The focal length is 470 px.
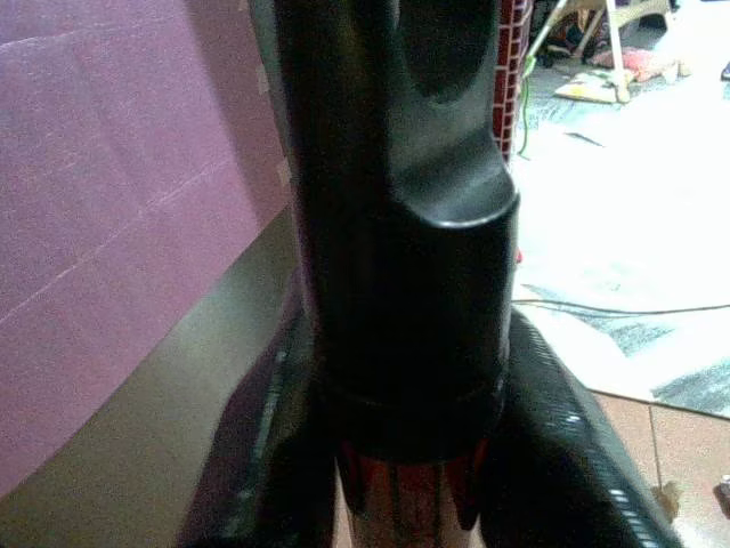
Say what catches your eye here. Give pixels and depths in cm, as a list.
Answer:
- red handle (402, 505): 6.6 cm

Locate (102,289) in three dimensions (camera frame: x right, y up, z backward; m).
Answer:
(-0.258, -0.017, -0.444)

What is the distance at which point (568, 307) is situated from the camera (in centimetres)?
109.9

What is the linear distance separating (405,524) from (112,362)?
478 millimetres

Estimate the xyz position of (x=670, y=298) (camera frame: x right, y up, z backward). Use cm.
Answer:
(70.7, -6.3, -108.6)

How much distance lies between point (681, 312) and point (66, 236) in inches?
46.41

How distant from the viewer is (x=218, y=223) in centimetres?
59.3

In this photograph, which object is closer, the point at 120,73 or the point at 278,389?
the point at 278,389

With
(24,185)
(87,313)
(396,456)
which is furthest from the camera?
(87,313)

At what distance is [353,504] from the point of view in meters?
0.069

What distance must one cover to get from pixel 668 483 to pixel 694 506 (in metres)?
0.043

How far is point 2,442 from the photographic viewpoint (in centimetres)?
37.5

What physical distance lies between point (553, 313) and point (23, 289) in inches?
40.02

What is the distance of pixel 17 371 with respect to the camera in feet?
1.247

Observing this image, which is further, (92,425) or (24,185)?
(92,425)

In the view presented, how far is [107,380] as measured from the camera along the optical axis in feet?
1.508

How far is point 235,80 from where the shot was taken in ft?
1.969

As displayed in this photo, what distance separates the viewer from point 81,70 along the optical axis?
1.327 feet
